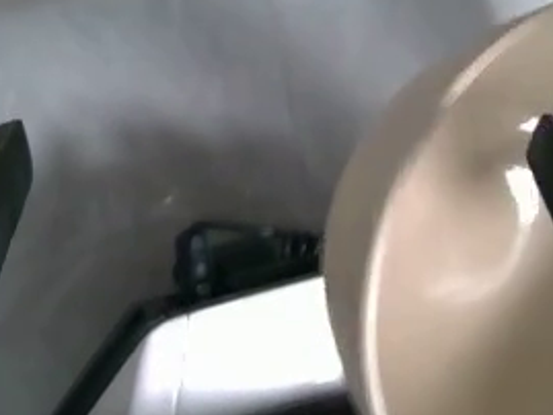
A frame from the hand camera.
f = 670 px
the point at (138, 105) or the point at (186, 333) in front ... the point at (186, 333)
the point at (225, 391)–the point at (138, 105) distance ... 321 mm
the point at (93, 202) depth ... 673 mm
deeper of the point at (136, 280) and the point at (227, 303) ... the point at (136, 280)
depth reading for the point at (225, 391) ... 476 mm
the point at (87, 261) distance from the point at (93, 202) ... 62 mm
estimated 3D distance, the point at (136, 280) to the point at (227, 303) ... 259 mm
